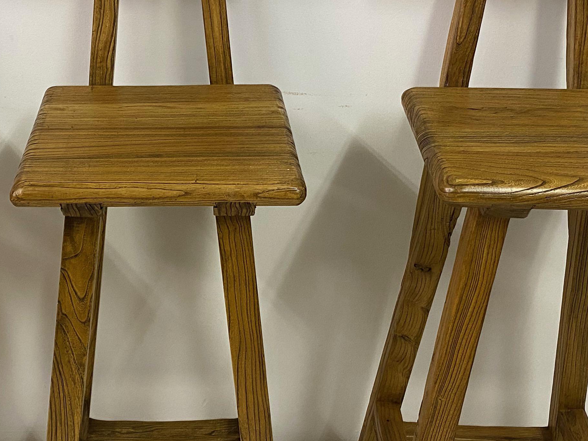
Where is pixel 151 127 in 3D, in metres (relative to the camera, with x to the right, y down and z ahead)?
(-0.18, -0.12, 1.29)

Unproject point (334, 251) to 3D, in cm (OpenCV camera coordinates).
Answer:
(7, 5, 181)

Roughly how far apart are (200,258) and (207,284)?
0.05m

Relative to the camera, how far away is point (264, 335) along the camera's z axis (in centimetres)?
189

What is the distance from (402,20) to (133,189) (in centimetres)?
67

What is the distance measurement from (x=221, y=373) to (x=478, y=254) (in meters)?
0.74

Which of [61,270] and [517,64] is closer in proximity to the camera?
[61,270]

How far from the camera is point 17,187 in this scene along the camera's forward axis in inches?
44.6

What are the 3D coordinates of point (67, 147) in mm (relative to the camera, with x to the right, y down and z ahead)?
(-279, -90, 1228)

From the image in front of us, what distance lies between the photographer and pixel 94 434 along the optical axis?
145 cm

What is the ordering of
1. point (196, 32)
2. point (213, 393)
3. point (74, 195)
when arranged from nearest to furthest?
point (74, 195)
point (196, 32)
point (213, 393)

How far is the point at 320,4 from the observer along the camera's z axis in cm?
161

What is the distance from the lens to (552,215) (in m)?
1.80

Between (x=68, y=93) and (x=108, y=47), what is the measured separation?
105mm

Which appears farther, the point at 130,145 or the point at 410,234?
the point at 410,234

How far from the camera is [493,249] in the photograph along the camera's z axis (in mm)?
1305

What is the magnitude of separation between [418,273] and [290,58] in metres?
0.40

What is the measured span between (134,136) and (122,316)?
2.11 ft

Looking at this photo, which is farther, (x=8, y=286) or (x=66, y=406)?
(x=8, y=286)

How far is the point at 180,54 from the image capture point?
1.63 m

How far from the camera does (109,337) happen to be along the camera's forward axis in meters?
1.85

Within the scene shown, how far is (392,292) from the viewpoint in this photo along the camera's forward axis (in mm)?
1851

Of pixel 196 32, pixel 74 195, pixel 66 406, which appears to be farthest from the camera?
pixel 196 32
